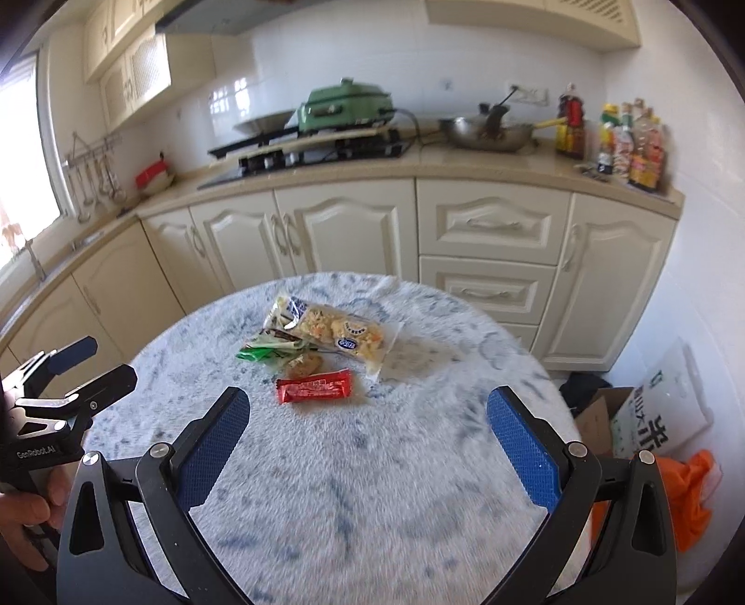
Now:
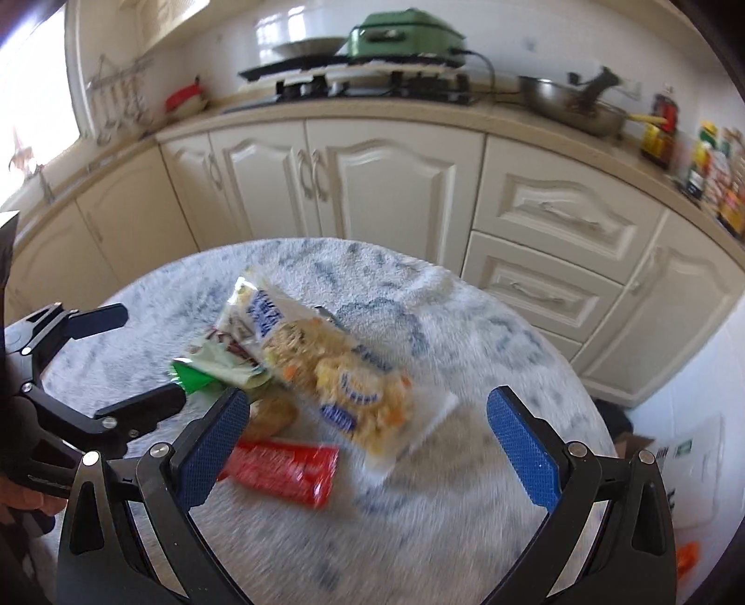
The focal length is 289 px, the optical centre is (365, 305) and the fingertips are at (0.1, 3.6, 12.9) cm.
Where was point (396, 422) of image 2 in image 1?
[376, 340]
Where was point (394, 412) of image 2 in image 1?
[374, 335]
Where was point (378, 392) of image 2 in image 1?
[365, 327]
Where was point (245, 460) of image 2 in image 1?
[299, 387]
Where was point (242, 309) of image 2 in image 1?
[282, 309]
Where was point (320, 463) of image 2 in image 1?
[341, 379]
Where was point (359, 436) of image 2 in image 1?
[359, 350]
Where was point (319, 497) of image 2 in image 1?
[345, 393]
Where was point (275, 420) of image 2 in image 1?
[313, 362]
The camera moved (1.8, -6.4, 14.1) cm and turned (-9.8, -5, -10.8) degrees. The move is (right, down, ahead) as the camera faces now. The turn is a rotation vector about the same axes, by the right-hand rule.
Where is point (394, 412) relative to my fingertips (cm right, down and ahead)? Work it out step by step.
Same point in image 1: (374, 335)
Lens distortion: small
Corrected for the turn = (374, 335) rotated by (9.8, 5, 10.8) degrees = (398, 289)
Disparity in y = 289 - 412 = -123 px
Pixels from centre = 289 - 305 = -16 px
Depth = (focal length * move down - pixels from centre * move ahead) / disparity = (289 * (-6.4) - (-16) * 14.1) / (-123) = (-1849.6 - (-225.6)) / (-123) = -1624 / (-123) = 13.2 cm
Right of the camera: about 1.4 cm
Down from the camera: about 5.2 cm
From the fingertips = (right, down, depth) - fingertips = (1.4, 5.2, 13.2) - (0.1, 3.6, 12.9) = (1.3, 1.6, 0.3) cm
Would closing now pinch that exact spot? maybe
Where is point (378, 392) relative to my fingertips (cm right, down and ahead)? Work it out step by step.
Same point in image 1: (365, 327)
Lens distortion: small
Corrected for the turn = (365, 327) rotated by (9.8, 5, 10.8) degrees = (391, 280)
Disparity in y = 280 - 392 = -112 px
Pixels from centre = 280 - 305 = -25 px
Depth = (focal length * move down - pixels from centre * move ahead) / disparity = (289 * (-6.4) - (-25) * 14.1) / (-112) = (-1849.6 - (-352.5)) / (-112) = -1497.1 / (-112) = 13.4 cm
Right of the camera: about 0.6 cm
Down from the camera: about 4.2 cm
From the fingertips = (right, down, depth) - fingertips = (0.6, 4.2, 13.4) - (0.1, 3.6, 12.9) = (0.5, 0.6, 0.5) cm
Would closing now pinch that exact spot? yes
